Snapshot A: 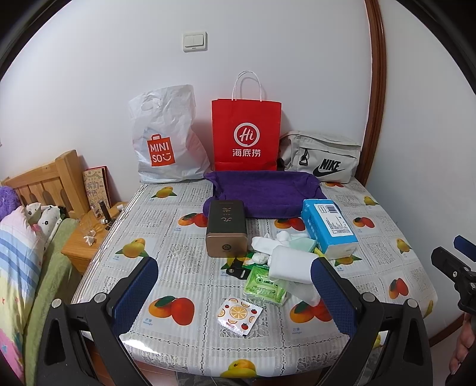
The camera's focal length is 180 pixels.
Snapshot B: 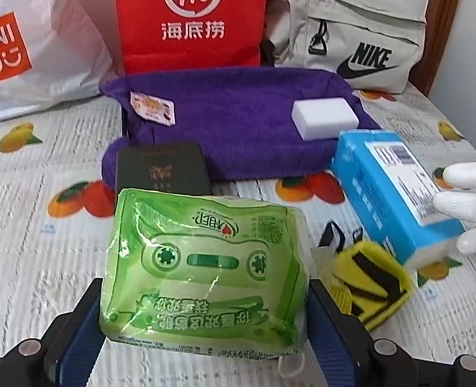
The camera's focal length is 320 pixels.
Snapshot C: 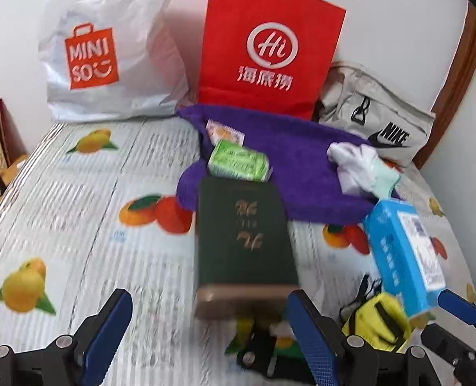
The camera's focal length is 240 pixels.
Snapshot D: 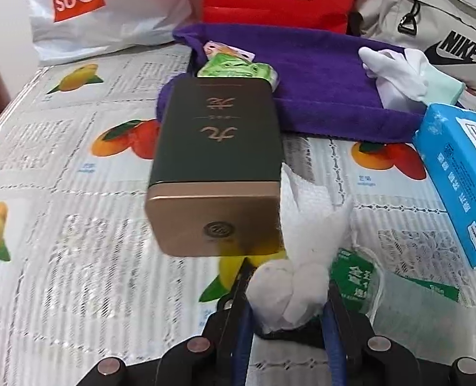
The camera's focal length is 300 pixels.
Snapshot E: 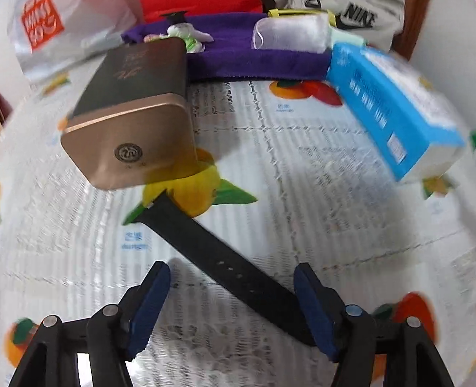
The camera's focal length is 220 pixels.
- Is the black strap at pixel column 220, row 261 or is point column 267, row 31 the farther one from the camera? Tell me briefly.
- Point column 267, row 31.
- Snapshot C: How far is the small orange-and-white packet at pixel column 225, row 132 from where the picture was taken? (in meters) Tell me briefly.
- 0.374 m.
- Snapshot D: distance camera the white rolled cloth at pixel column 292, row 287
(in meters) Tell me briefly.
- Somewhere near 0.099 m.
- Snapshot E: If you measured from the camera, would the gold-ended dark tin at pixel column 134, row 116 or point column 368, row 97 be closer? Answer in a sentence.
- That's the gold-ended dark tin at pixel column 134, row 116.
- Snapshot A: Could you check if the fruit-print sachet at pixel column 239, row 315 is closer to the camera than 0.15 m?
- no
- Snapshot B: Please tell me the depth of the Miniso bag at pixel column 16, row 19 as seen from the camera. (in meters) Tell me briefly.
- Maybe 0.273 m.
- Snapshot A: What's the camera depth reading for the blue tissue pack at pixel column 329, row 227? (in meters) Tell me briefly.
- Looks like 0.360 m.
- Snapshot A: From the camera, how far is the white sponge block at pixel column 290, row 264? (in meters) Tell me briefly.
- Roughly 0.269 m from the viewpoint.
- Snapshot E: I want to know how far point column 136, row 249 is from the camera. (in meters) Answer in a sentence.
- It's 0.122 m away.
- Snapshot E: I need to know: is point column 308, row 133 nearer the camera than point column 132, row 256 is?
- no
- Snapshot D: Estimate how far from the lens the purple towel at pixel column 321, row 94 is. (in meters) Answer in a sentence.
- I'd estimate 0.318 m.
